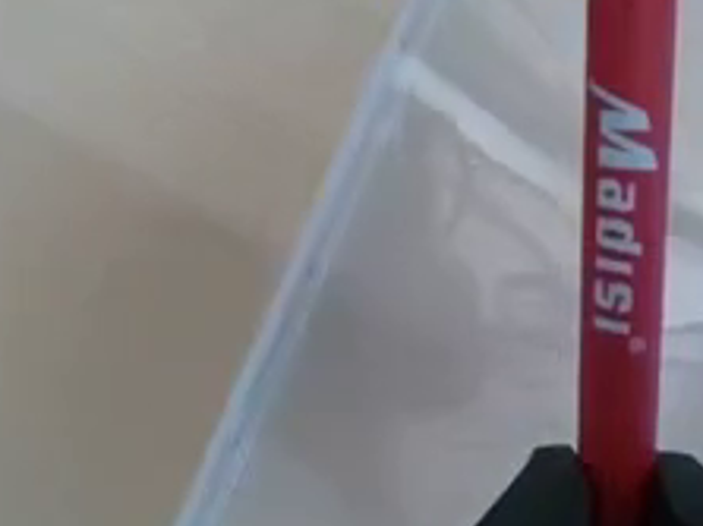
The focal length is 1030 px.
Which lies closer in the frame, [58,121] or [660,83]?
[660,83]

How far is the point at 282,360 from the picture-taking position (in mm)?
197

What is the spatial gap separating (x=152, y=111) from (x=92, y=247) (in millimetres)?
27

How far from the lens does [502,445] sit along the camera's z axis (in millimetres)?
203

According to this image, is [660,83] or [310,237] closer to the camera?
[660,83]

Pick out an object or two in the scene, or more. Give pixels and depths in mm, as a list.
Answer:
- red crayon (625, 133): 88 mm

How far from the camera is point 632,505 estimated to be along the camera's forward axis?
0.096 metres

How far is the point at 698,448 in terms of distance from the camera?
0.675ft

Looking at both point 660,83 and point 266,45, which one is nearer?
point 660,83

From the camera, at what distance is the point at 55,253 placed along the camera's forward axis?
7.55 inches

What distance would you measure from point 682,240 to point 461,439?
0.061m

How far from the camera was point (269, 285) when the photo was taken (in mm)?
196

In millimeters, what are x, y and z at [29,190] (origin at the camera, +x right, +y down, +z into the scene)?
(-55, -12, 191)

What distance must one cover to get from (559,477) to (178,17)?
127 mm

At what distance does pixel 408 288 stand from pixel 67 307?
6.2cm

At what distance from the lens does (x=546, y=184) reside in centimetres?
20.0

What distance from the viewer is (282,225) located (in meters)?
0.196

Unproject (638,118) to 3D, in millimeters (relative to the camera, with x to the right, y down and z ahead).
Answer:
(25, -13, 88)
